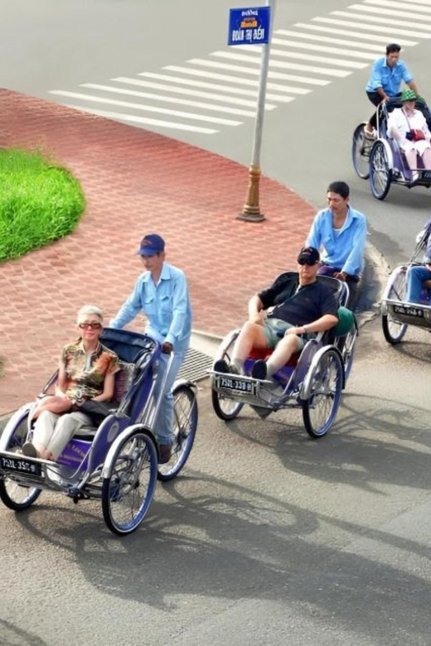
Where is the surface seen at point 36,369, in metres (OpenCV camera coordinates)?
(-1.60, 0.42, 12.45)

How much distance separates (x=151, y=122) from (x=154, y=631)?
597 inches

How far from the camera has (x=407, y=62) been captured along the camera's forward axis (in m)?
26.6

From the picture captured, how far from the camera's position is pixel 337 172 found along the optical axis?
2036 cm

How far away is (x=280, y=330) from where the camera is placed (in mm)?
11547

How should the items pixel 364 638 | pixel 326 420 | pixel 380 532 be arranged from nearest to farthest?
pixel 364 638 → pixel 380 532 → pixel 326 420

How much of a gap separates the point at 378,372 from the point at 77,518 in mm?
4371

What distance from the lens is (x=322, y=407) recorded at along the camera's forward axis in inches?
453

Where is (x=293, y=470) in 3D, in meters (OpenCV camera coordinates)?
(0.60, 1.14, 10.67)

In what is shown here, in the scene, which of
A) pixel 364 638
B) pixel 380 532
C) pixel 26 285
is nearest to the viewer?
pixel 364 638

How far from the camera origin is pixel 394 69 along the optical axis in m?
20.4

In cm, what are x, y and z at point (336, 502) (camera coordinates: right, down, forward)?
(88, 131, 1009)

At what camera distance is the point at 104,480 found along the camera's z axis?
8977 millimetres

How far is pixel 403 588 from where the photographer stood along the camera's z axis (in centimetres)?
877

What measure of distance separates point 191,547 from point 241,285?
6.33 m

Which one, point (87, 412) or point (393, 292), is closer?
point (87, 412)

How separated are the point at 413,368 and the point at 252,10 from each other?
5.43 m

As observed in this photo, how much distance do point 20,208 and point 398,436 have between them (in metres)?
7.16

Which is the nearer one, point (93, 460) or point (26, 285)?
point (93, 460)

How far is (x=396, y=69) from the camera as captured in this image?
20422mm

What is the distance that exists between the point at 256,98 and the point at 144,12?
612 cm

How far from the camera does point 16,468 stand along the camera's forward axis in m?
9.04

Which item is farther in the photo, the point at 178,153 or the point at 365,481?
the point at 178,153
